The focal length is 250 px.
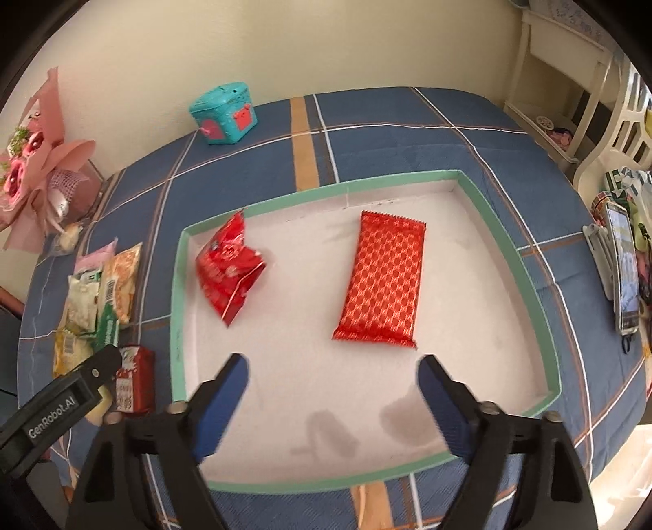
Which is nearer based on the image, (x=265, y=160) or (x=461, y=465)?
(x=461, y=465)

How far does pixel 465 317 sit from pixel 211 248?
21.0cm

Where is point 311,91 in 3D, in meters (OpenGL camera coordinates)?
(-0.035, 0.366, -0.365)

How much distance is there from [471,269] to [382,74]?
415mm

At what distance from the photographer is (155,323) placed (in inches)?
8.24

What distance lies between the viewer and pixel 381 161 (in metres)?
0.26

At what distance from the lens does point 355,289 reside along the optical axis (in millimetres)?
188

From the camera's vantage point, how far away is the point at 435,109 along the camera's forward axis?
319mm

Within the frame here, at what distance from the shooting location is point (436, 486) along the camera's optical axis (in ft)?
0.42

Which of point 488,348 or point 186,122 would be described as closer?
point 488,348

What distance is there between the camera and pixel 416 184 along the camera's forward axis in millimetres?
224

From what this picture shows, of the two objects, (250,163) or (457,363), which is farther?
(250,163)

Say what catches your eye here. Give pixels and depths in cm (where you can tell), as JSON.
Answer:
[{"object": "phone", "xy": [624, 265]}, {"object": "flat red patterned bar", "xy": [383, 281], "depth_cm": 18.7}, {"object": "pink bouquet", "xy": [37, 163]}, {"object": "crumpled red snack bag", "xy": [228, 267], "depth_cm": 17.3}, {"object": "red-and-white packet", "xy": [133, 377], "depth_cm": 16.4}, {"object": "teal toy box", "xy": [224, 112], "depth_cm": 26.9}]

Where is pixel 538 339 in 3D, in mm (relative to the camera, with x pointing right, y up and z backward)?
(169, -43, -149)

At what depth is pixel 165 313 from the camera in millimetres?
213

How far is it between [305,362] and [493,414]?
141 millimetres

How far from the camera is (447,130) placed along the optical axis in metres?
0.29

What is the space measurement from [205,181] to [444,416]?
35.0 centimetres
